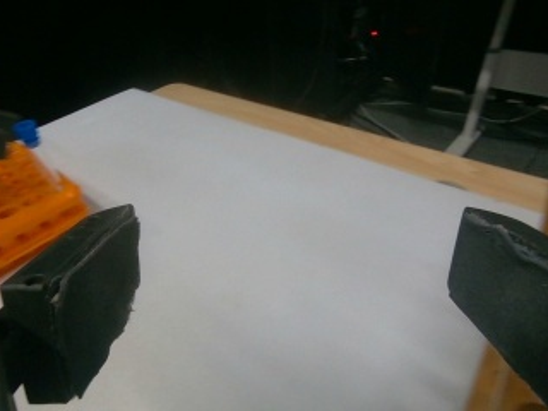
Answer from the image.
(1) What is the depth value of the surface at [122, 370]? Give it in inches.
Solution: 9.8in.
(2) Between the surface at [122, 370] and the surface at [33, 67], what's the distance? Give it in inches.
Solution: 39.4in.
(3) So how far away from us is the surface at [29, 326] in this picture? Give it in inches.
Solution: 2.3in.
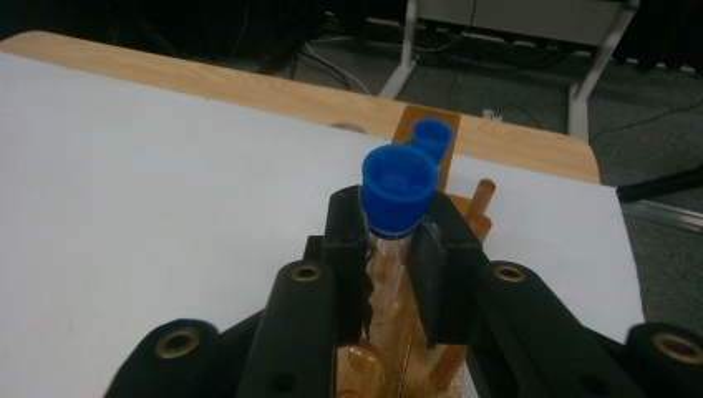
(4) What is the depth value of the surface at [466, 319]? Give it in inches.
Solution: 2.9in.
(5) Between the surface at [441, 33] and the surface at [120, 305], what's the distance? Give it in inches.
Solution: 81.7in.
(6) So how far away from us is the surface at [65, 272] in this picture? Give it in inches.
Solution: 9.6in.
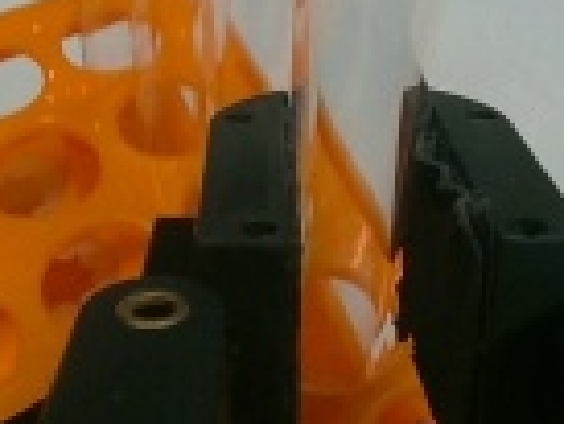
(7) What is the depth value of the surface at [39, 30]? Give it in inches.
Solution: 6.1in.
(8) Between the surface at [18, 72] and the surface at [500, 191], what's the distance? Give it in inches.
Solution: 6.4in.
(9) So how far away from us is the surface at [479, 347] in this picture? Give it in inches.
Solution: 3.1in.
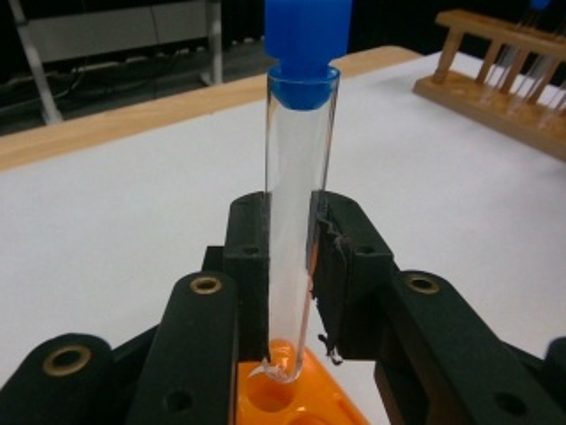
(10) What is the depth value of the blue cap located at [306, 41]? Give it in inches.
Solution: 2.3in.
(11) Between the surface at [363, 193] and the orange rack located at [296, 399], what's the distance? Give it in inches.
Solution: 7.8in.
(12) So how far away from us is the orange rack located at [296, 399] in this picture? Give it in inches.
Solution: 5.3in.
